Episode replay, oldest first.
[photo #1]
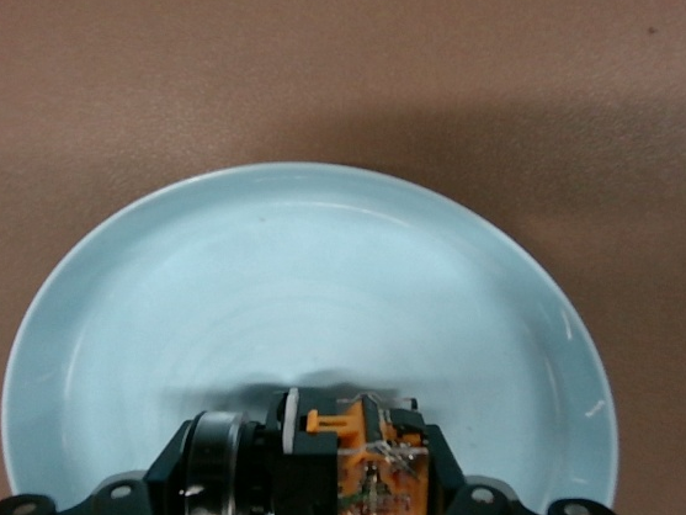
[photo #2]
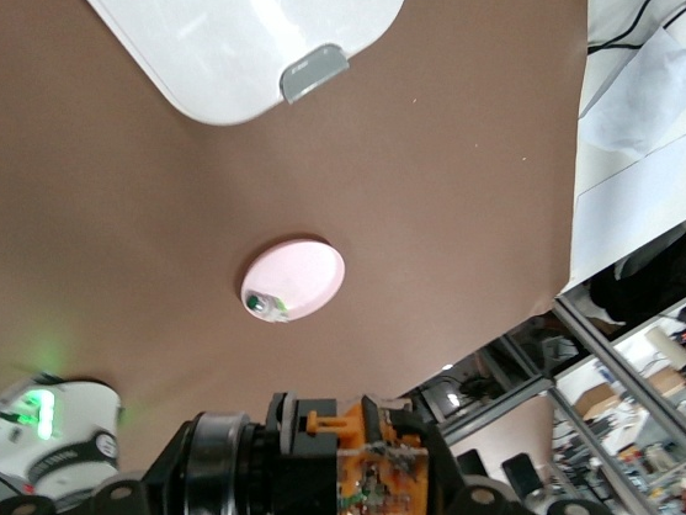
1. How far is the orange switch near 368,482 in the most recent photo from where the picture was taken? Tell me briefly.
About 119 millimetres from the camera.
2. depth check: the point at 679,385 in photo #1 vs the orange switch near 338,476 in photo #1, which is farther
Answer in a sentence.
The point at 679,385 in photo #1 is further away.
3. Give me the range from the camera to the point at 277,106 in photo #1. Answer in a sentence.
That's 140 millimetres.
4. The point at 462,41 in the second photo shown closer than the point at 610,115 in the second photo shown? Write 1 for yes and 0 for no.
1
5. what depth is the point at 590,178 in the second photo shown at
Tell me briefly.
Roughly 1002 millimetres.
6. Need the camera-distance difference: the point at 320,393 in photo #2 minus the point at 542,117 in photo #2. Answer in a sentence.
It's 315 millimetres deeper.
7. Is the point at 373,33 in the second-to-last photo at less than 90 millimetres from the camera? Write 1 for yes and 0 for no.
0
